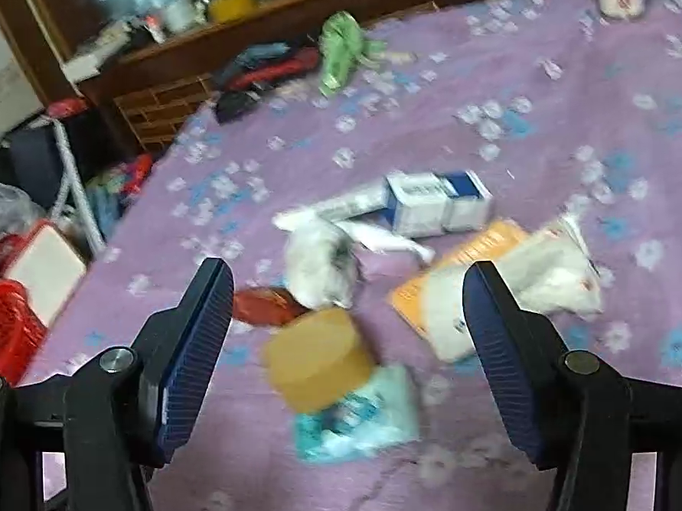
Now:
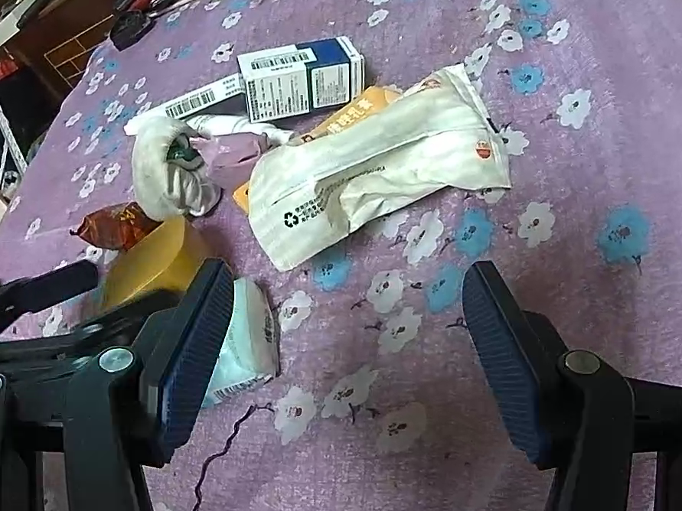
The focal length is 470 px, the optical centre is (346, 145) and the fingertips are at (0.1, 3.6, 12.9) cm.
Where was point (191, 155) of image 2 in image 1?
[348, 259]
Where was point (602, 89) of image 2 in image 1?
[670, 243]
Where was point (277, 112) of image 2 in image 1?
[418, 231]
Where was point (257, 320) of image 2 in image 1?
[407, 395]
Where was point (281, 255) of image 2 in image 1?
[447, 353]
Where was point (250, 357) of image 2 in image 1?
[403, 424]
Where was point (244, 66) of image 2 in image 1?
[396, 189]
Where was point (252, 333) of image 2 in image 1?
[410, 405]
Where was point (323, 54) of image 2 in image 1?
[460, 189]
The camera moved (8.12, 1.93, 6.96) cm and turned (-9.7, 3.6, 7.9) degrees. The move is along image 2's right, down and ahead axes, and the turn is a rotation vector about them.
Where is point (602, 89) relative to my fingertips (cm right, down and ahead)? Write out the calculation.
Match in image 1: (670, 243)
Lens distortion: too large to triangulate
Depth by eye ≈ 22.2 cm
Right of the camera ≈ 13.6 cm
Down from the camera ≈ -2.9 cm
From the fingertips = (right, down, depth) - fingertips = (13.6, -2.9, 22.2) - (0.1, 3.6, 12.9) = (13.5, -6.5, 9.3) cm
Between the fingers? no
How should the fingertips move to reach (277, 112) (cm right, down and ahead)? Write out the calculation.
Match in image 1: (418, 231)
Lens distortion: small
Corrected for the turn = (418, 231) rotated by (9.7, -3.6, -7.9) degrees = (393, 142)
Shift in x = 393 - 277 = 116 px
Pixels from centre = 393 - 346 = 47 px
Depth = (focal length · move right - pixels from centre · move ahead) / shift = (470 · 8.12 - 47 · 6.96) / 116 = (3816.4 - 327.12) / 116 = 3489.28 / 116 = 30.1 cm
Right of the camera = (x - centre x) · depth / focal length = (277 - 346) · 30.1 / 470 = -4.4 cm
Down from the camera = (y - centre y) · depth / focal length = (112 - 145) · 30.1 / 470 = -2.1 cm
From the fingertips = (right, down, depth) - fingertips = (-4.4, -2.1, 30.1) - (0.1, 3.6, 12.9) = (-4.5, -5.7, 17.2) cm
Between the fingers? no
